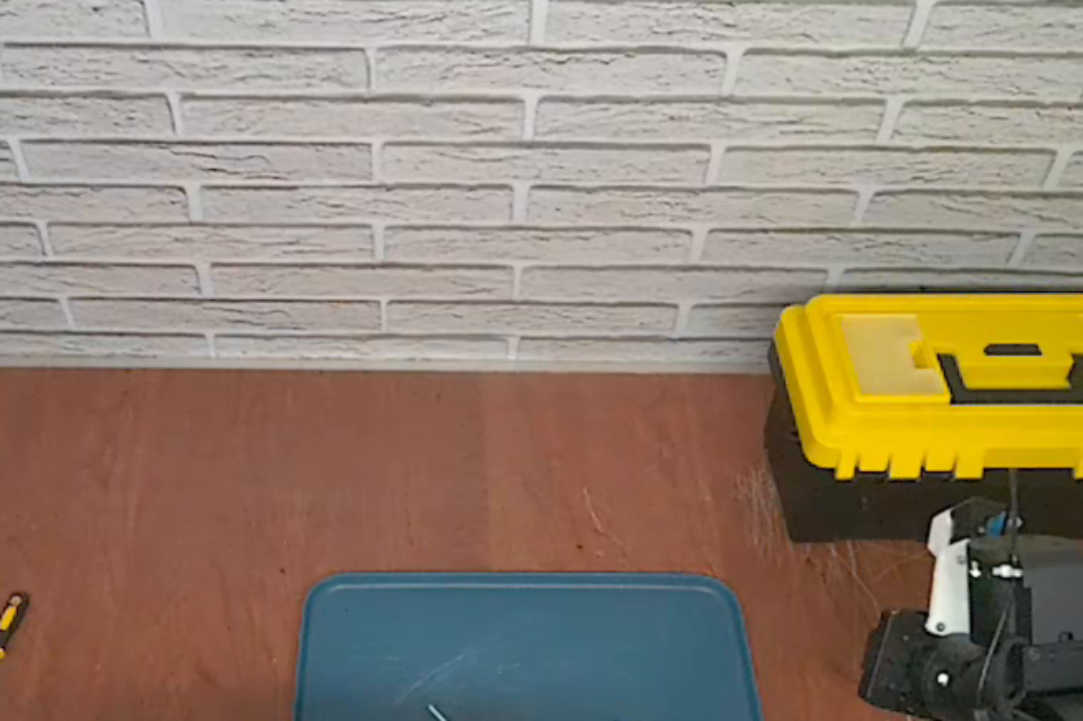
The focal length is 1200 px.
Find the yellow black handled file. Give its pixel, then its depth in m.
(9, 620), 1.031 m
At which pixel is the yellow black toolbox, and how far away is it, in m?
(888, 414), 0.972 m
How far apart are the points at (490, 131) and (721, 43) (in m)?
0.207
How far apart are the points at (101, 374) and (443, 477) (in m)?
0.381
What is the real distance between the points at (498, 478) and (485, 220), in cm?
24.5
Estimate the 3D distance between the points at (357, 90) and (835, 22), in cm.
39.8
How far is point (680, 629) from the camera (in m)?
1.055
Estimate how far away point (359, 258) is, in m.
1.165
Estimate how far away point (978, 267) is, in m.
1.168
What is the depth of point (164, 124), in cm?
105.1
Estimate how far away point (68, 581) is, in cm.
107.0
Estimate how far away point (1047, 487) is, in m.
1.005
